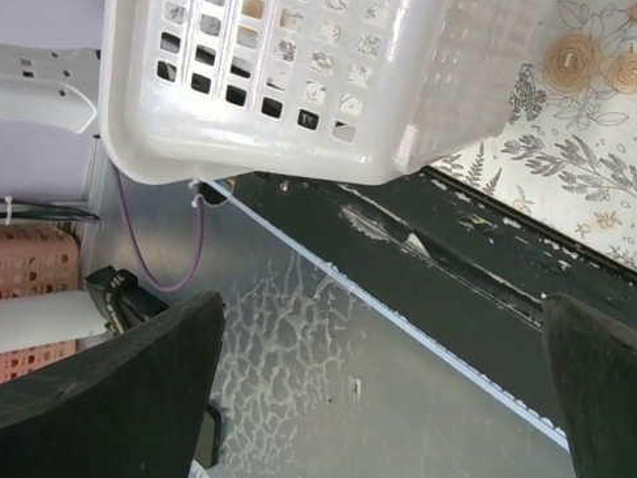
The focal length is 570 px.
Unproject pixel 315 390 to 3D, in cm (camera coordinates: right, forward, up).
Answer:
(-0.1, 56.8, -15.1)

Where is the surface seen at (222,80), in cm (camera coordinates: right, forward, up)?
(-3.4, 21.0, 5.8)

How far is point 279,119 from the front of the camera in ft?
0.702

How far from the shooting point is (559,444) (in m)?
0.386

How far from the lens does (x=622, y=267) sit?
350 millimetres

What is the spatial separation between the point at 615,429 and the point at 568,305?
3.4cm

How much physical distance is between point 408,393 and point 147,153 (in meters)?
0.337

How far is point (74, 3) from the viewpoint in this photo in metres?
0.789

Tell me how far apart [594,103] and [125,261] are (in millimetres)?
676

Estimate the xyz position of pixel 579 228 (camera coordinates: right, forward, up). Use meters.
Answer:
(0.180, 0.369, 0.007)

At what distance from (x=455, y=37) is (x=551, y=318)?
119 mm

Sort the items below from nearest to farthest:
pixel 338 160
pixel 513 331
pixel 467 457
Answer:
pixel 338 160 → pixel 513 331 → pixel 467 457

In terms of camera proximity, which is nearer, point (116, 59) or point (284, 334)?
point (116, 59)

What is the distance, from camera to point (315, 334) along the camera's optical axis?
563 millimetres

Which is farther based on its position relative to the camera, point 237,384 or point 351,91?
point 237,384

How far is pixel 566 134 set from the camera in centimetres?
37.2

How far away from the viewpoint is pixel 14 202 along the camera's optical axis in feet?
2.783

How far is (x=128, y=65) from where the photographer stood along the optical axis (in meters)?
0.209

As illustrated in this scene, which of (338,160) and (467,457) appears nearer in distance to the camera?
(338,160)

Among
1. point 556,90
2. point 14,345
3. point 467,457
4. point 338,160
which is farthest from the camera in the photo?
point 14,345

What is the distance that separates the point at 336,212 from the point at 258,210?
11.6 centimetres

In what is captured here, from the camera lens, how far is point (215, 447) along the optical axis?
0.702 m

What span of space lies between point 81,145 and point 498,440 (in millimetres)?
737
